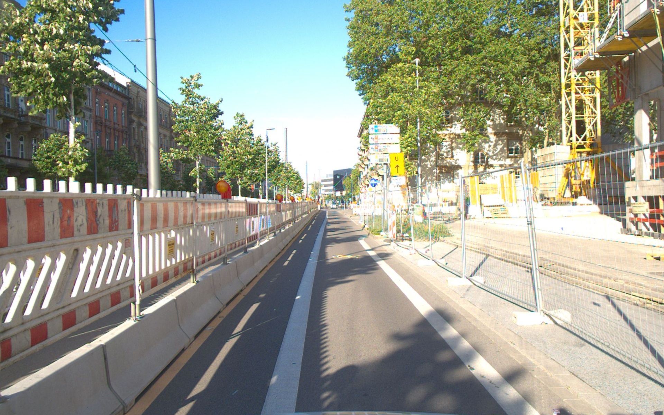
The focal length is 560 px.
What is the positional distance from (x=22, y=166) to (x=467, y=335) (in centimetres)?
5407

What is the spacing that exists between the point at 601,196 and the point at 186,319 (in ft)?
123

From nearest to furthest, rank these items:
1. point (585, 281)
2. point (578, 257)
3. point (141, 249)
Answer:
point (141, 249)
point (585, 281)
point (578, 257)

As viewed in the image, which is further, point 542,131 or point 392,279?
point 542,131

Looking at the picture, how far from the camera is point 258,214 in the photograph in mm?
13448

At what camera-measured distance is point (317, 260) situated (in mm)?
16006

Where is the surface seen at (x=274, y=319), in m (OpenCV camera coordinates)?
(-0.86, 1.51, 7.71)

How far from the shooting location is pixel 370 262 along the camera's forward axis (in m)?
15.6

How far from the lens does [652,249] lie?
15.3 m

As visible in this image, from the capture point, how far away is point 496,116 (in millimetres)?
58824

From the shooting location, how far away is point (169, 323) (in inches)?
222

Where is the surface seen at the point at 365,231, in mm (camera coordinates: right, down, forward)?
(1598, 1478, 32009)

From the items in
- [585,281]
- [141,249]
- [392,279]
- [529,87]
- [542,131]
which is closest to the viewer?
[141,249]

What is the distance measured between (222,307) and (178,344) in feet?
7.39

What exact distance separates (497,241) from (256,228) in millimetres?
10209

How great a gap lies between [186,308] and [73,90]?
591 centimetres

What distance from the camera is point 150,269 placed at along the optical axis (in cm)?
527

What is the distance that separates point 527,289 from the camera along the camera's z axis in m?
9.95

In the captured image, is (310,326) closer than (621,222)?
Yes

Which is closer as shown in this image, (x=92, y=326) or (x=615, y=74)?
(x=92, y=326)

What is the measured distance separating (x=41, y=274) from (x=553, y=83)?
162 ft

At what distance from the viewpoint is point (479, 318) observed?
310 inches

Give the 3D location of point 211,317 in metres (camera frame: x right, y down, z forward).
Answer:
(-1.64, 1.40, 7.23)
